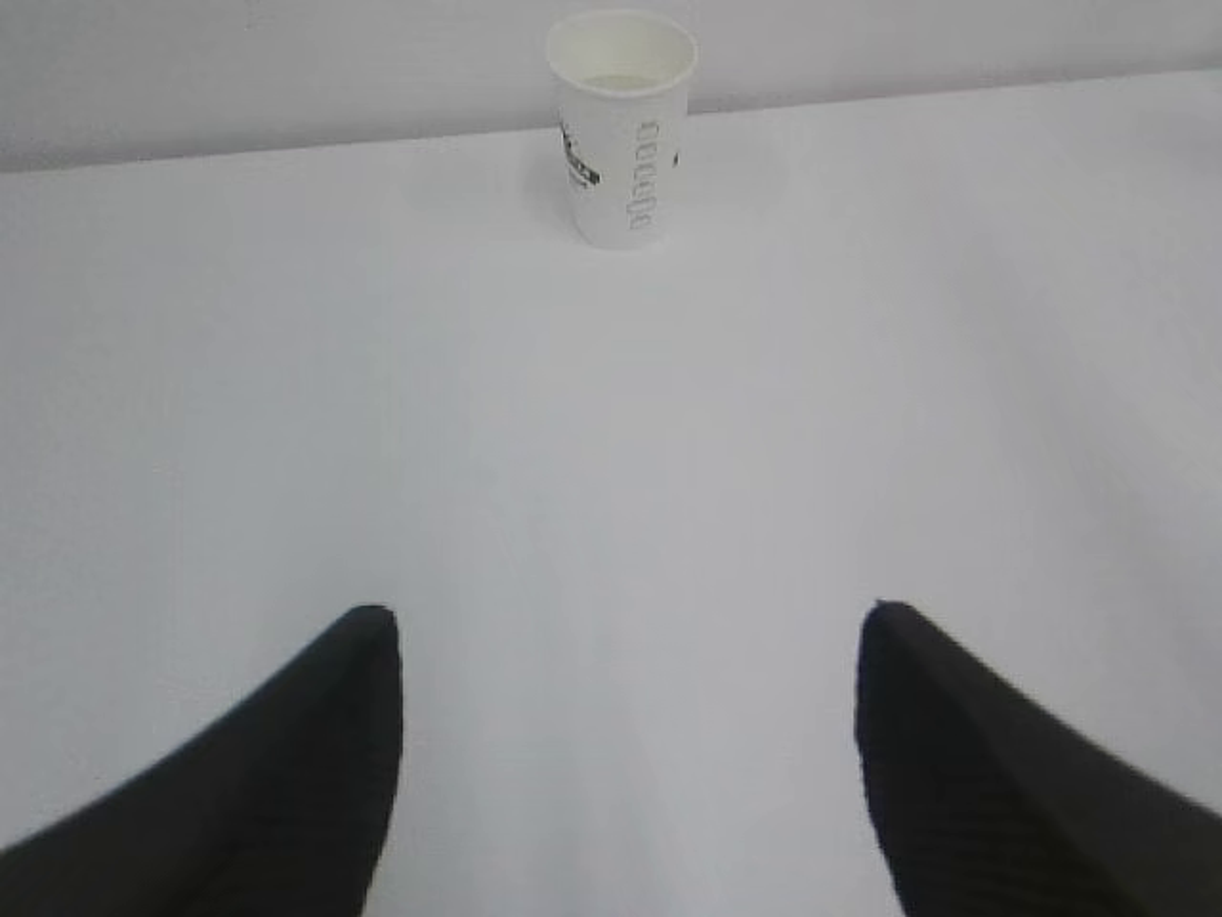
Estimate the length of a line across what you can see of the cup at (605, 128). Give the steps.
Actual span ≈ 6.7 cm
Edge pixels: (560, 128), (680, 128)
Apparent span = 680 - 560 = 120 px
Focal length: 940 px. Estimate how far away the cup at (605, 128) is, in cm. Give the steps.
Distance = focal length × actual span / apparent span = 940 × 6.7 / 120 = 52.5 cm
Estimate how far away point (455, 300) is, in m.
0.558
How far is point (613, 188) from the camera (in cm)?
54.3
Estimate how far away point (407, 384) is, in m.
0.514
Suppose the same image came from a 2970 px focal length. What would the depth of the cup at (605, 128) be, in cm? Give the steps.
Distance = focal length × actual span / apparent span = 2970 × 6.7 / 120 = 165.8 cm
